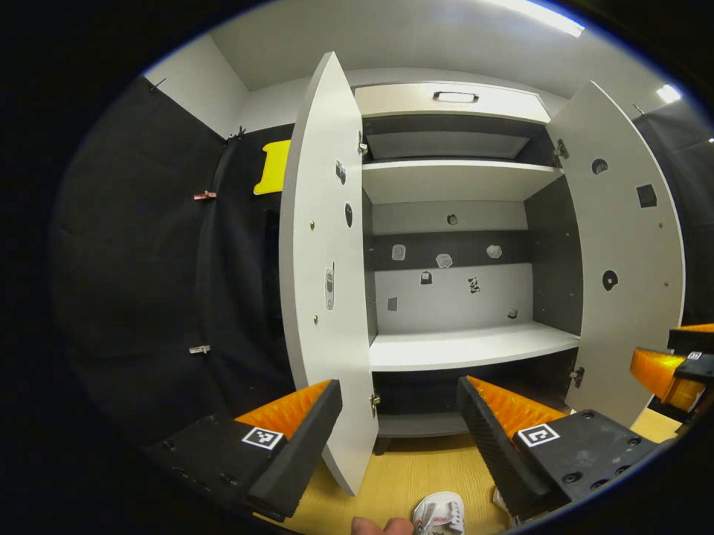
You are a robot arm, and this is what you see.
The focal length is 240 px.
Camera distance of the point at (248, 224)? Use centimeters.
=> about 90.8 cm
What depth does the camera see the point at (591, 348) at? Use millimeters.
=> about 266 mm
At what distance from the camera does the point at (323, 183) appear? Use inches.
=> about 10.2 in
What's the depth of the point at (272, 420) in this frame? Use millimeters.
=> about 94 mm
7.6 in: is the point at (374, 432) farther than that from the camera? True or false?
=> true
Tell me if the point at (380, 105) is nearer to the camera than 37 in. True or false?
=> true
